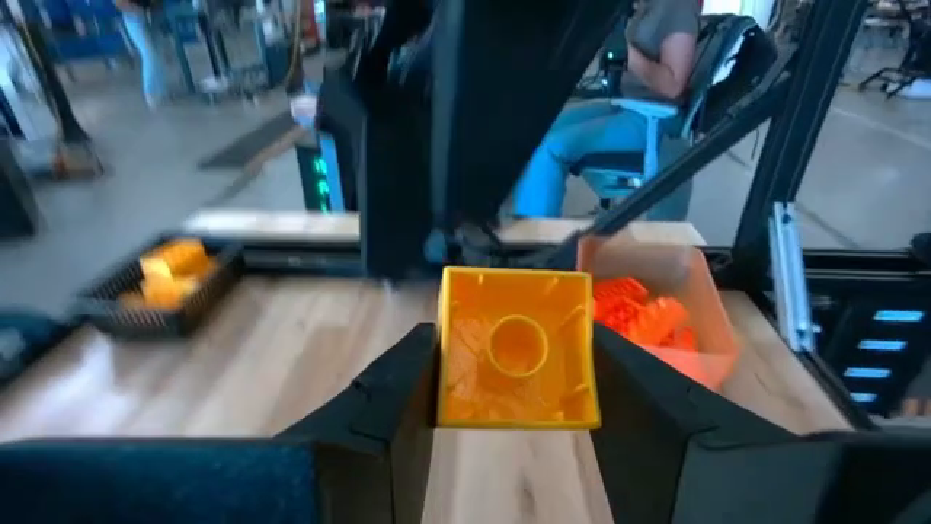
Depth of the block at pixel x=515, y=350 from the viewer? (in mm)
97
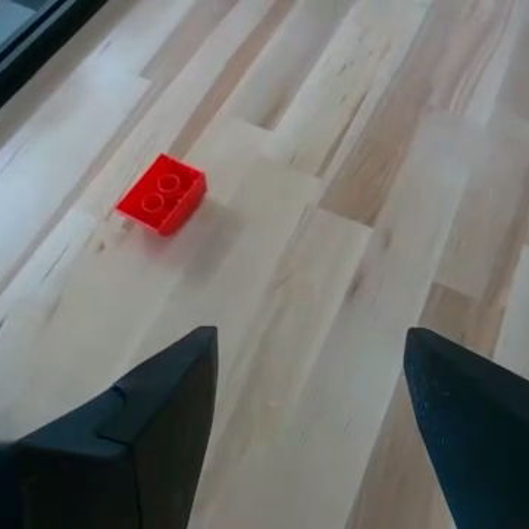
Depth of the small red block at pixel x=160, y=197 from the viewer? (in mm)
277
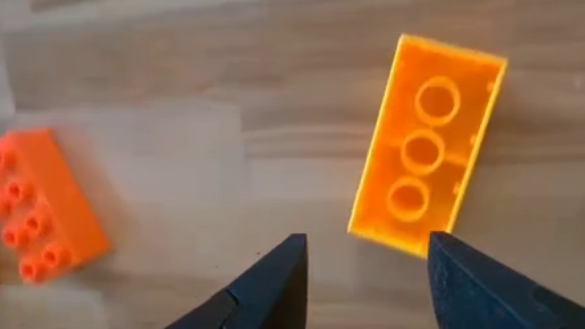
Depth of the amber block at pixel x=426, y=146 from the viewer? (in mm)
136
